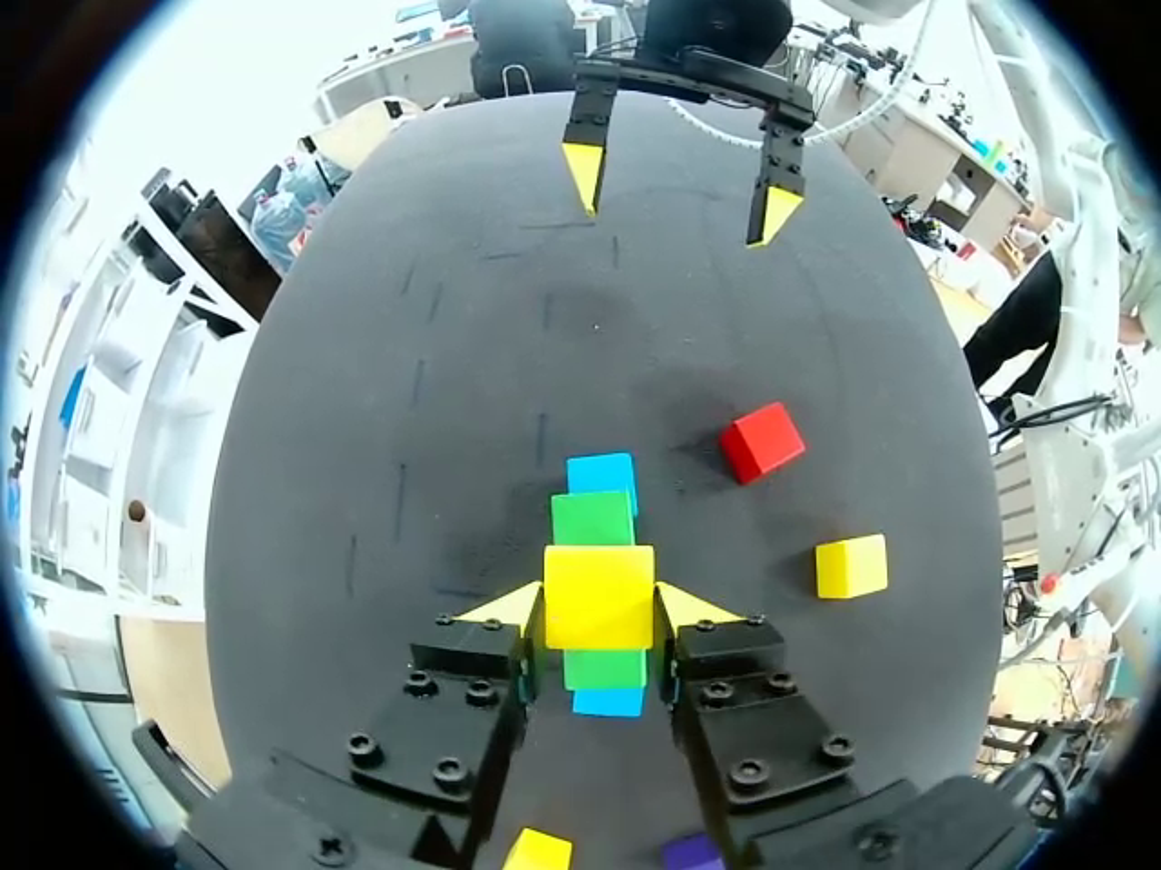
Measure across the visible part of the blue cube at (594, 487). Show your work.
Actual span ≈ 2.9 cm
Edge pixels: (568, 490), (633, 483)
Span in pixels = sqrt((633 - 568)^2 + (490 - 483)^2) = 65 px
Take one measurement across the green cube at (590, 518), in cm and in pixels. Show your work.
Actual span ≈ 2.9 cm
Edge pixels: (552, 518), (632, 518)
Span in pixels = 632 - 552 = 80 px
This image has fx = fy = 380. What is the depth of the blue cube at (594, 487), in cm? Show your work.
Depth = focal length * actual span / span in pixels = 380 * 2.9 / 65 = 17.0 cm
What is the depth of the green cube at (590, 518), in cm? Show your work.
Depth = focal length * actual span / span in pixels = 380 * 2.9 / 80 = 13.8 cm
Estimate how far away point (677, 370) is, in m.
0.225
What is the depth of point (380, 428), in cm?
21.6
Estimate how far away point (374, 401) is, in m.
0.222
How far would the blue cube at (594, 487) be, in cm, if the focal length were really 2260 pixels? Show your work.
Depth = focal length * actual span / span in pixels = 2260 * 2.9 / 65 = 100.8 cm
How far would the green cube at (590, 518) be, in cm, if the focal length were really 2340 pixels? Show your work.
Depth = focal length * actual span / span in pixels = 2340 * 2.9 / 80 = 84.8 cm
